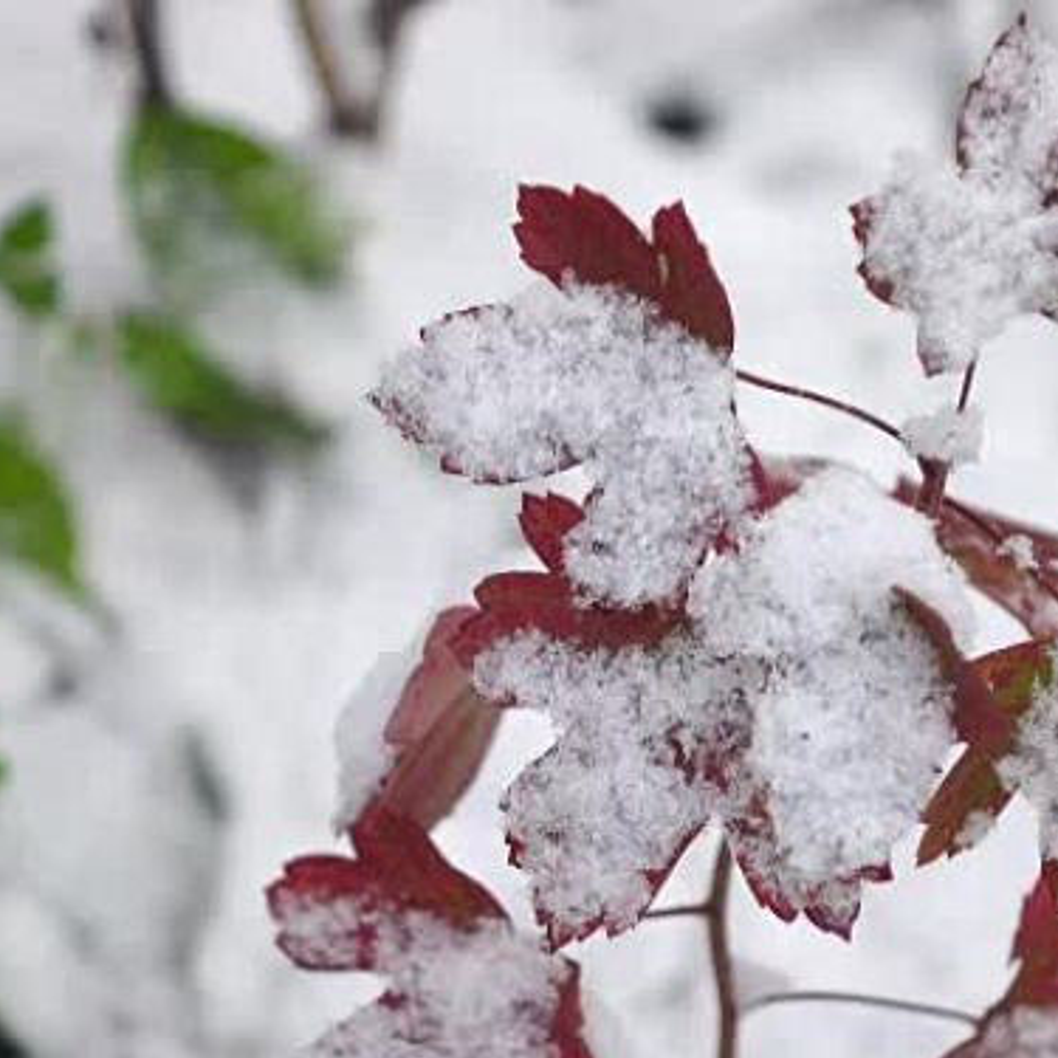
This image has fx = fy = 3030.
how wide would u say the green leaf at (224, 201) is roughly 0.031 m
